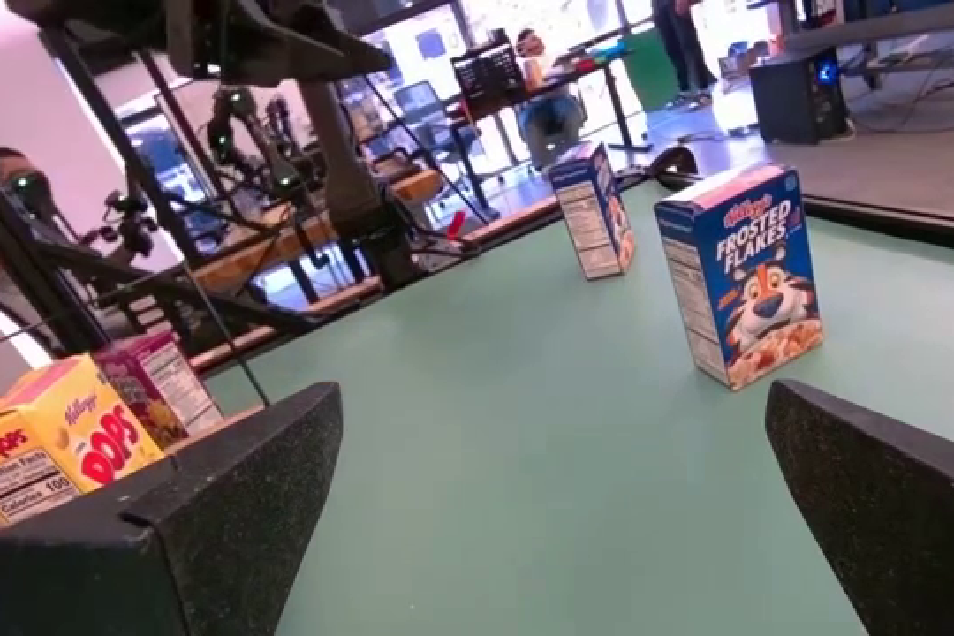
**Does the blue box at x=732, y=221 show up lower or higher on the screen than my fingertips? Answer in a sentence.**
In the image, the blue box at x=732, y=221 appears higher than the fingertips.

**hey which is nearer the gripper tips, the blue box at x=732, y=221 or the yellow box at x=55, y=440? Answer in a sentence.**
The blue box is the closer one.

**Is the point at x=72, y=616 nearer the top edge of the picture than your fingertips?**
No.

